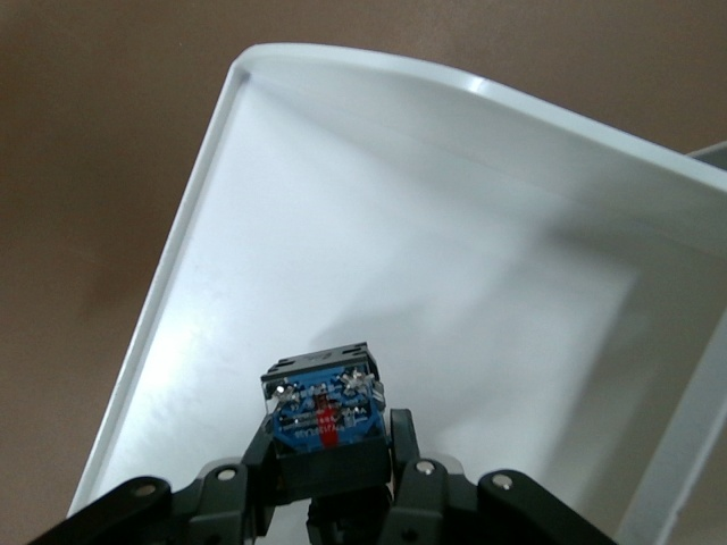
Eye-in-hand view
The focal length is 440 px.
**Question:** how far the small red button at pixel (324, 414) from the point at (629, 369)
**Answer:** 15.5 centimetres

**Question:** Does the gap between the lens and the small red button at pixel (324, 414) exceed 6 centimetres?
**Answer:** yes

**Question:** how far is it the point at (528, 150) to the point at (359, 417)
**Answer:** 10.3 centimetres

**Question:** Which is farther away in this picture, the point at (600, 463) or the point at (359, 417)?
**Answer:** the point at (600, 463)

**Question:** which one is more distant the point at (528, 150) or the point at (629, 369)
**Answer:** the point at (629, 369)

**Question:** Quick check: how far is the point at (398, 435) from the point at (539, 346)?
**Answer:** 11.2 centimetres

